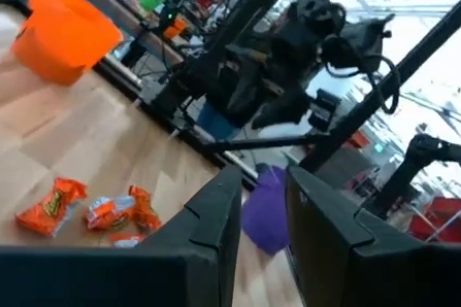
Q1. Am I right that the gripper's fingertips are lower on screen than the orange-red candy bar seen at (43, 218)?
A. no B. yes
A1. A

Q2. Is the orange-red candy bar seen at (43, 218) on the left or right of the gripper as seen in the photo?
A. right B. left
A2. B

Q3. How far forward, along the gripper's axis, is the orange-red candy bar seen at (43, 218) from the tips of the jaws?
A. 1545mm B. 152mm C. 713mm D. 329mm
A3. B

